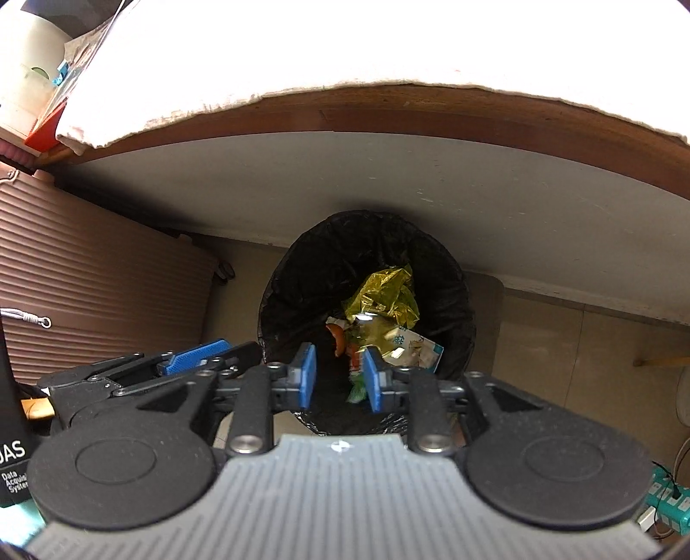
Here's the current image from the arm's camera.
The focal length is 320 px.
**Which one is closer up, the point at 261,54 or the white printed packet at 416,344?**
The point at 261,54

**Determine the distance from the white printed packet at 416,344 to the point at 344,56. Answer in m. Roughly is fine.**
0.41 m

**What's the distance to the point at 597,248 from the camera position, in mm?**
325 mm

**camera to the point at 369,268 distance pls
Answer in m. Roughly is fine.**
0.51 m

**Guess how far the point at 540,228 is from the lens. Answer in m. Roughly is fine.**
0.33 m

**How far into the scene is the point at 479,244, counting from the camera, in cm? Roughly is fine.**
46 cm

